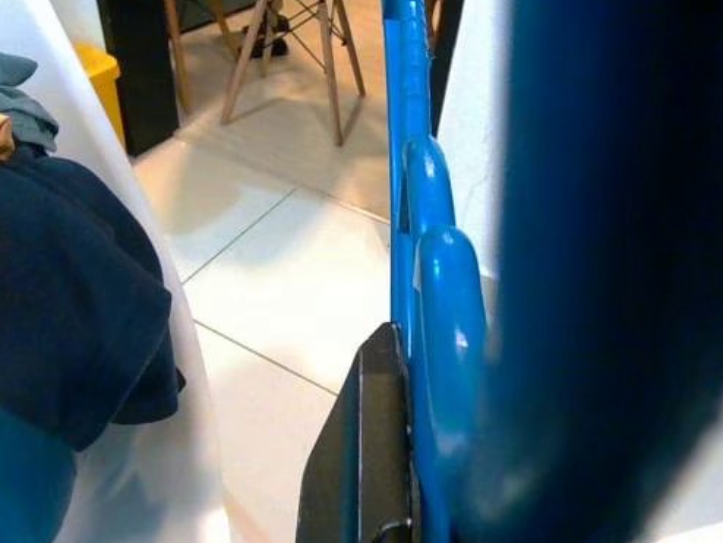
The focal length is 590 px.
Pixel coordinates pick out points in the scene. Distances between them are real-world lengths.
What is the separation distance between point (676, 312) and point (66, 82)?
47.2 cm

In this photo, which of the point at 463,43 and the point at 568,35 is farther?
the point at 463,43

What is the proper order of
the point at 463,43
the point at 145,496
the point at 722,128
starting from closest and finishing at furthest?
the point at 722,128 < the point at 145,496 < the point at 463,43

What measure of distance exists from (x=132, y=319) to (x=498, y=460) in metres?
0.265

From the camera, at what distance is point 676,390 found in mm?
62

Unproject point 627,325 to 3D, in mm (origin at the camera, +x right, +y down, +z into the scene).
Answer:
(28, 6, 62)

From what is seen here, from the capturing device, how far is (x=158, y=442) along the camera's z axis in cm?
50.5

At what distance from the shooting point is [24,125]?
33.1cm

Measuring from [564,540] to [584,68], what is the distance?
5.1 cm

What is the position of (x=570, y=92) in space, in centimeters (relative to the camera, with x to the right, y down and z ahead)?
(2.3, -2.0, 6.3)

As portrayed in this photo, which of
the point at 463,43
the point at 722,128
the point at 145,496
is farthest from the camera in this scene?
the point at 463,43

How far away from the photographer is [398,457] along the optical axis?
72 millimetres

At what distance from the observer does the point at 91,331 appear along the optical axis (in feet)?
0.934

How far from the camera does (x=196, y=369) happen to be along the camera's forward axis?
521 millimetres

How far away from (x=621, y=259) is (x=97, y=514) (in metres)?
0.514

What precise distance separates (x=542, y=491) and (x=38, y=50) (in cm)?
48.2

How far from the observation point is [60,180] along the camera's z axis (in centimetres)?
29.7

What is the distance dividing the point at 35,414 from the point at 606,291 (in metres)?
0.312

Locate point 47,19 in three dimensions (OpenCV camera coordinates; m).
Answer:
(-0.232, -0.186, 0.425)

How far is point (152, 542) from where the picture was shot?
1.499 ft

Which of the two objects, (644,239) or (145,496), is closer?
(644,239)

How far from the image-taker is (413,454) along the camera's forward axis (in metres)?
0.073

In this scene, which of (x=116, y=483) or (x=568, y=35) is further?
(x=116, y=483)
